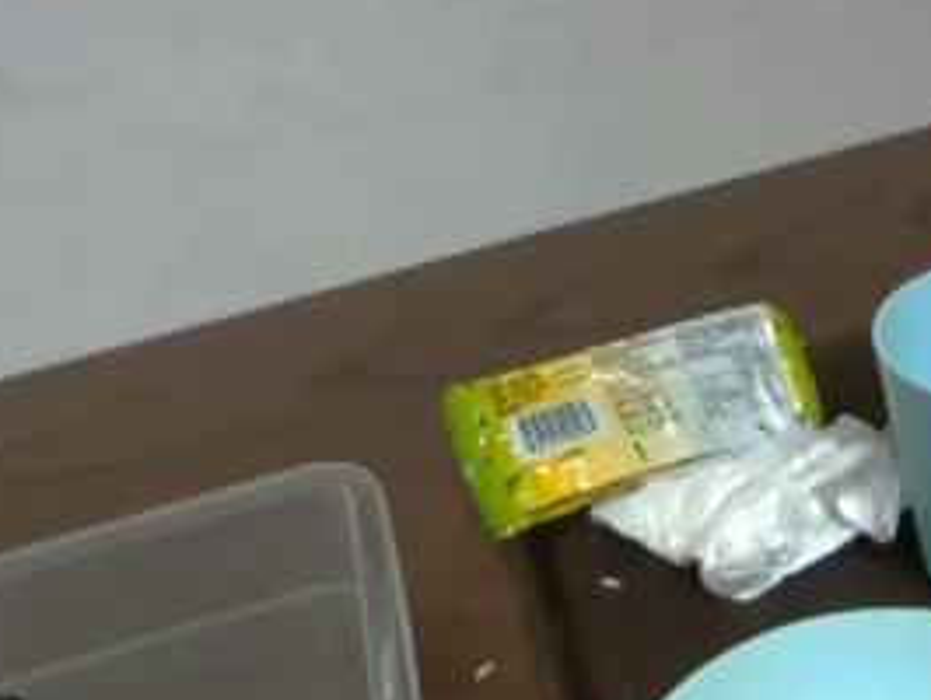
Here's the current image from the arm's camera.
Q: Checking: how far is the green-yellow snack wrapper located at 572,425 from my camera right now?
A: The camera is 38.0 centimeters from the green-yellow snack wrapper located at 572,425.
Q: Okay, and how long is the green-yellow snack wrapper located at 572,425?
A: About 12.6 centimeters, I think.
